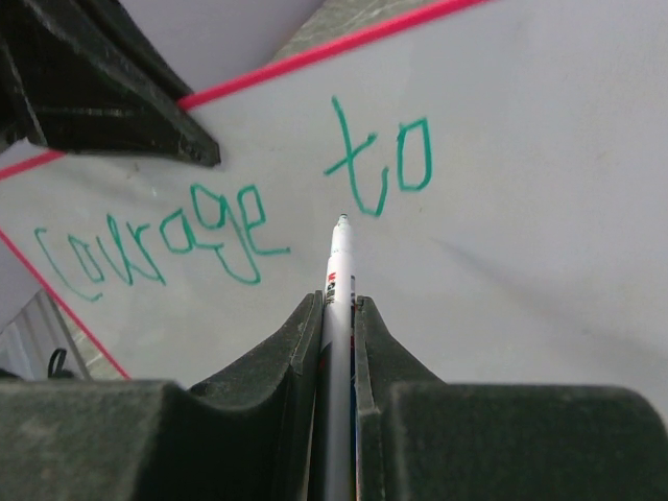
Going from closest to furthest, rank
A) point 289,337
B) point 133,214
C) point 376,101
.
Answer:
point 289,337 < point 376,101 < point 133,214

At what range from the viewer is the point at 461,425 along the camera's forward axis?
0.03 meters

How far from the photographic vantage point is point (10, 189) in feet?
0.95

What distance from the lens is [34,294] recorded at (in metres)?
0.75

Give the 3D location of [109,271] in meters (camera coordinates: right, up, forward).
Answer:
(-0.150, -0.014, 0.309)

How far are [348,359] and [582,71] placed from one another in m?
0.14

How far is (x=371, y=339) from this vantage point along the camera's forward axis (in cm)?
10.3

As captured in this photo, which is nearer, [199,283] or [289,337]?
[289,337]

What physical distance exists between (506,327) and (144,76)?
219mm

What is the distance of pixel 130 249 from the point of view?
0.29m

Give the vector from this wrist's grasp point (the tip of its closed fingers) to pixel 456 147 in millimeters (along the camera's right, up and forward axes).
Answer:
(52, 63, 47)

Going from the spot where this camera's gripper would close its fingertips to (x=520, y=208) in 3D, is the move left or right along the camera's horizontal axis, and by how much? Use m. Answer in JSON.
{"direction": "right", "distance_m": 0.083}

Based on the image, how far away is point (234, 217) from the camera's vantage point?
0.844ft

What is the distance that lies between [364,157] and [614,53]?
0.11 metres

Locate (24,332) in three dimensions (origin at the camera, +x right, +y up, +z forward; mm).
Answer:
(-472, -125, 711)

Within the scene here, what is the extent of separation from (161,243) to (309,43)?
57.7 centimetres

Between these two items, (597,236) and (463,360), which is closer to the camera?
(597,236)

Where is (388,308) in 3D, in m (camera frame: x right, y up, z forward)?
(0.032, -0.033, 0.259)

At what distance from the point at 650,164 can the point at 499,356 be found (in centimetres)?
12.6

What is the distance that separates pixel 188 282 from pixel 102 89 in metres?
0.13

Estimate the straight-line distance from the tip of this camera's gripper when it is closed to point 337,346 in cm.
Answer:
3.3

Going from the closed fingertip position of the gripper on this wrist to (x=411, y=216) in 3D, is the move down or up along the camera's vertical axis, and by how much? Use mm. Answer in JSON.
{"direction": "up", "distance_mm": 35}

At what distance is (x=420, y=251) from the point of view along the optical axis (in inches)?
9.07

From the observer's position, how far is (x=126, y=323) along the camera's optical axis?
0.33m

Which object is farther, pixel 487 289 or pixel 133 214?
pixel 133 214

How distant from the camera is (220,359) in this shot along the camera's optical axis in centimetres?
32.9

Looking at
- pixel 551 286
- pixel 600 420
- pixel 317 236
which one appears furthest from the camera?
pixel 317 236
